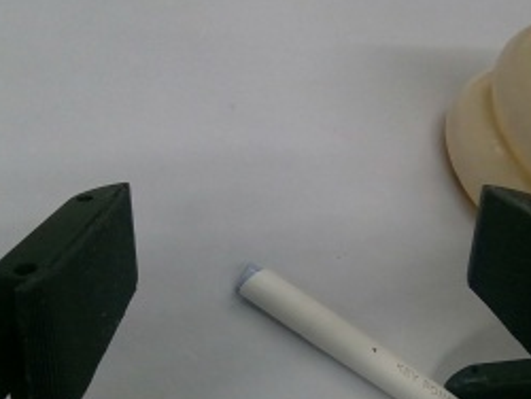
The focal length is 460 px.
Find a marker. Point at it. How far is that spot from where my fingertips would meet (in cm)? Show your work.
Where the fingertips would meet: at (315, 234), depth ≈ 11.2 cm
Marker: at (262, 287), depth ≈ 15.9 cm
Forward = object depth − fingertip depth = 15.9 − 11.2 = 4.7 cm
Right of the fingertips ≈ -1.4 cm
Down from the fingertips ≈ 2.1 cm
Straight-line distance = √(forward² + right² + down²) = √(4.7² + (-1.4)² + 2.1²) = 5.3 cm
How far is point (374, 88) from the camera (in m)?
0.24
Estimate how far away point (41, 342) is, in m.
0.07
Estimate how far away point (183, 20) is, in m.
0.21
